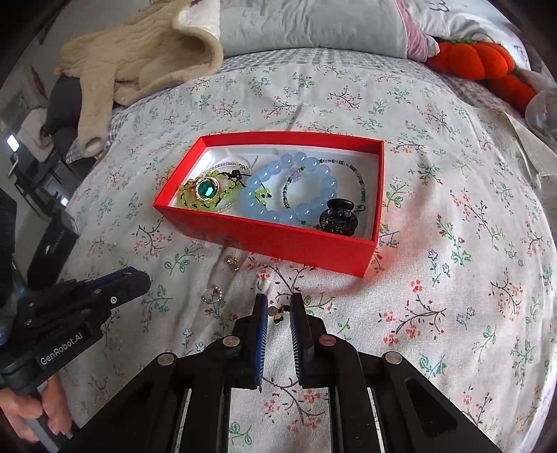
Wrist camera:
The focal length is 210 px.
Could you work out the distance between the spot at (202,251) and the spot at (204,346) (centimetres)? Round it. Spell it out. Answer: Nine centimetres
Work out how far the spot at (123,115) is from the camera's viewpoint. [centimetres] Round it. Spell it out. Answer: Forty-seven centimetres
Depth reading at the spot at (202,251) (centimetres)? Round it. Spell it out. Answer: Twenty centimetres
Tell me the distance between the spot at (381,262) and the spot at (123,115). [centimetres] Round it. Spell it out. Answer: Eighty centimetres
